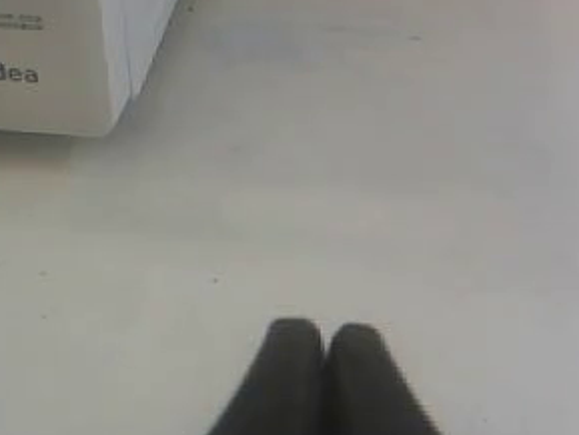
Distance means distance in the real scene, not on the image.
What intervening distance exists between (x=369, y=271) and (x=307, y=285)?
0.89 inches

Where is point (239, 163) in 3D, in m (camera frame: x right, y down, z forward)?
(-0.020, -0.022, 0.395)

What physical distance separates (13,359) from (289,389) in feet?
0.787

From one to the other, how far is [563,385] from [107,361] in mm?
141

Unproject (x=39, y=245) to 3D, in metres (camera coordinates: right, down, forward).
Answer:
(-0.090, 0.010, 0.362)

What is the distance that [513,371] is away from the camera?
1.018ft

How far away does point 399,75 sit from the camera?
1.451 ft

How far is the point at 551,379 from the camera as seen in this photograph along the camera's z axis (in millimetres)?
307

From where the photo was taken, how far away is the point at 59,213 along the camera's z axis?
1.228 feet

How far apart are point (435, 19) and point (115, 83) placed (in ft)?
0.594

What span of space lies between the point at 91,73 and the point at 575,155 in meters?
0.193

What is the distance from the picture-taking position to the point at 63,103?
14.56 inches

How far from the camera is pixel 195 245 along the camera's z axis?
0.359 meters

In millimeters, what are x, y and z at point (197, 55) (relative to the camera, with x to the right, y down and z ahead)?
(-43, -76, 459)

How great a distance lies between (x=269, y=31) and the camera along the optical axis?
47.4cm

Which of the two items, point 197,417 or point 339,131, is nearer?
point 197,417

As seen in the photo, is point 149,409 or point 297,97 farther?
point 297,97

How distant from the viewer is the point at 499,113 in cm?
41.7

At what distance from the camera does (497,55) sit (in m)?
0.454
